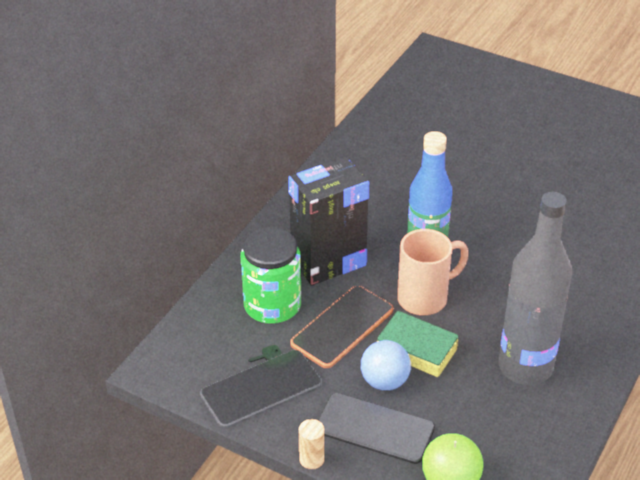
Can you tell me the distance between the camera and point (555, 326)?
1576mm

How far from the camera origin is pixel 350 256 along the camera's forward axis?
1.787 m

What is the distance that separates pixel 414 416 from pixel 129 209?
24.29 inches

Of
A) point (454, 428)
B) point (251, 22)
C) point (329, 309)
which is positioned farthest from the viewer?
point (251, 22)

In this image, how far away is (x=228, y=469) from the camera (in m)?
2.542

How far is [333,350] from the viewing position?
168.1cm

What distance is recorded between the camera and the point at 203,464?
255.2 centimetres

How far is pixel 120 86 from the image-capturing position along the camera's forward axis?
1792mm

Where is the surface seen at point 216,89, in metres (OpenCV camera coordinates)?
(-0.176, -0.257, 2.055)

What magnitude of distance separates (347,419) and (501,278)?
14.16 inches

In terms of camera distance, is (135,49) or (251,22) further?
(251,22)

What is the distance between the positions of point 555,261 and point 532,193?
1.463 ft

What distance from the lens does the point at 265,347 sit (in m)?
1.691

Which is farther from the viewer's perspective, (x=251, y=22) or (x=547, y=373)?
(x=251, y=22)

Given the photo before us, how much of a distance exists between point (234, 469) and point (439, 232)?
0.996 meters

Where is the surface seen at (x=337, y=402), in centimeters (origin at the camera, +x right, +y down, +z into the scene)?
(2.3, 21.7, 161.2)

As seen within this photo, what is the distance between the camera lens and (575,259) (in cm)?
182.6
